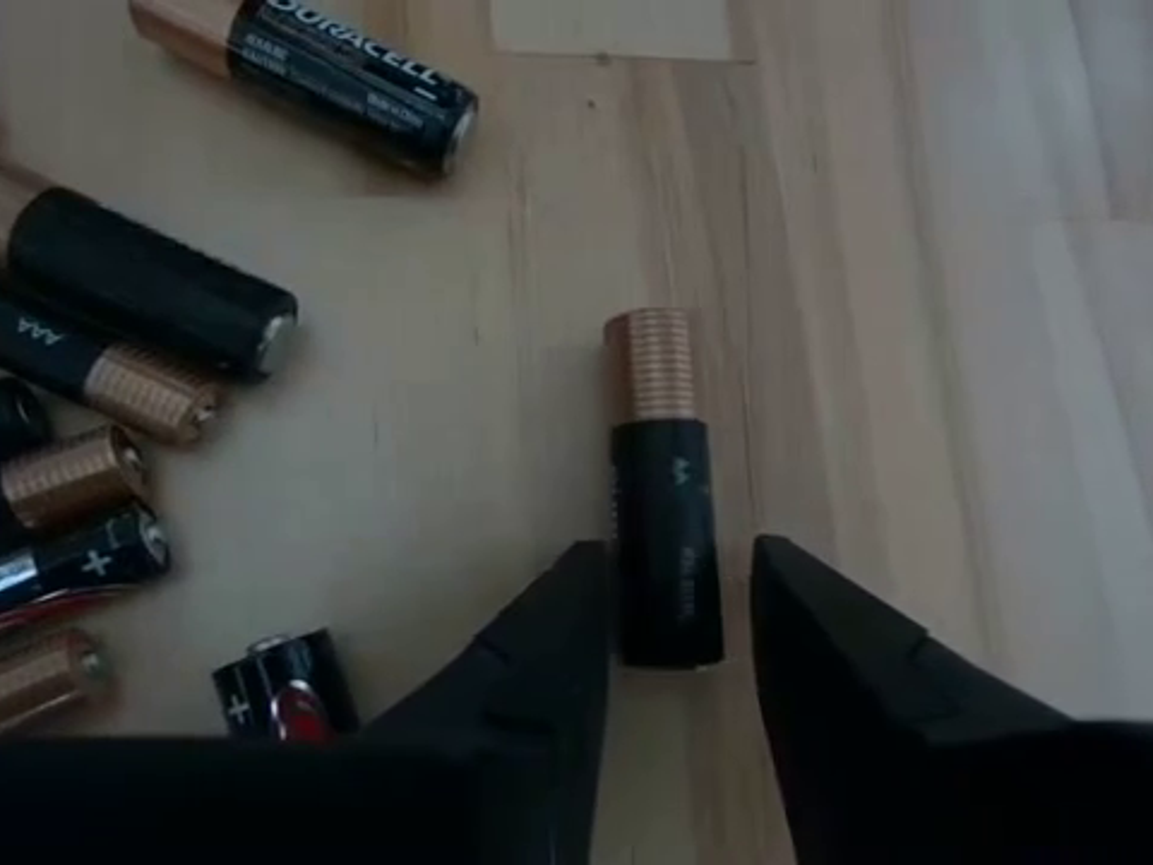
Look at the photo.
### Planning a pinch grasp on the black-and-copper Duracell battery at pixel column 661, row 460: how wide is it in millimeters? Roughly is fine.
13 mm.

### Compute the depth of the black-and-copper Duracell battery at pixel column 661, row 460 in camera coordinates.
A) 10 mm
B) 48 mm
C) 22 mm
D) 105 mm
D) 105 mm

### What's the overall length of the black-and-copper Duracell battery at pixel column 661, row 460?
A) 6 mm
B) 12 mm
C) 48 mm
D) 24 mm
C) 48 mm

